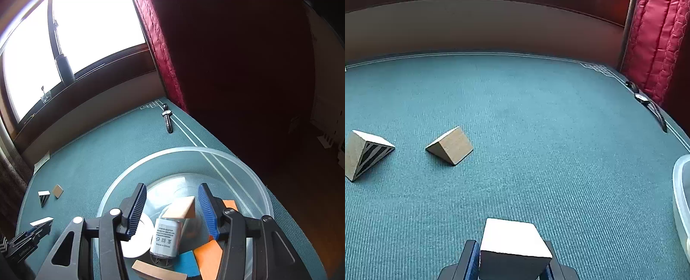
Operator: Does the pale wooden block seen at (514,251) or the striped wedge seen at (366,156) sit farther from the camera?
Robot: the striped wedge
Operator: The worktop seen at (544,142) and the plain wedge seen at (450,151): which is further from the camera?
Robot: the worktop
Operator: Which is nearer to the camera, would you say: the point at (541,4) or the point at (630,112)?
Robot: the point at (630,112)
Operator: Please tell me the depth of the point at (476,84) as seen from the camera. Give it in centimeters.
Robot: 34.6 cm
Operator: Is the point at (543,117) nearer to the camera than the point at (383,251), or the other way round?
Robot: the point at (383,251)
